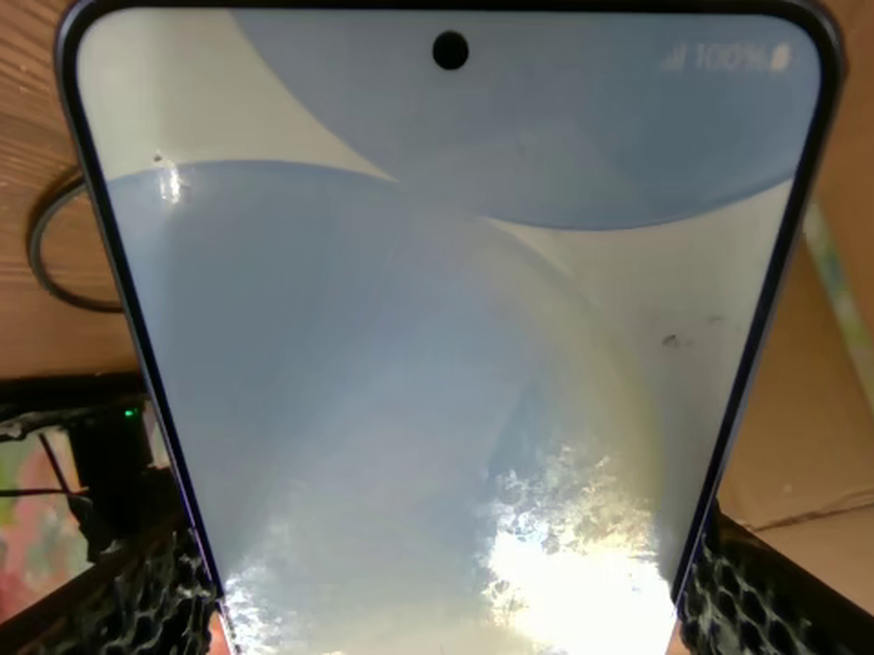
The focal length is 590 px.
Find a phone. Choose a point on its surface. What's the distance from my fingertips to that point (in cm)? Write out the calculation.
Where the fingertips would meet: pixel (452, 537), depth ≈ 9.5 cm
Phone: pixel (450, 201), depth ≈ 6.3 cm
Ahead = object depth - fingertip depth = 6.3 - 9.5 = -3.2 cm
Right of the fingertips ≈ 0.0 cm
Down from the fingertips ≈ -4.7 cm
Total distance = sqrt(ahead^2 + right^2 + down^2) = sqrt((-3.2)^2 + 0.0^2 + (-4.7)^2) = 5.7 cm
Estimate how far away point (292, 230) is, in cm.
6.5
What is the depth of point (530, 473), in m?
0.08
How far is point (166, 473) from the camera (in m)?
0.53
